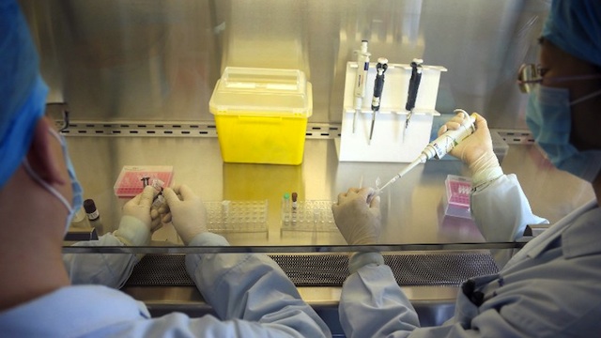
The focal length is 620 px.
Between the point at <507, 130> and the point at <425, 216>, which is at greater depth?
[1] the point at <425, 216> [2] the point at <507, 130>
[2]
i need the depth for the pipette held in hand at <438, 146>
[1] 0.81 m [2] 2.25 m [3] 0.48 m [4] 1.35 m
[4]
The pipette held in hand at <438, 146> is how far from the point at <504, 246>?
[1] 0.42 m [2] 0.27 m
[2]
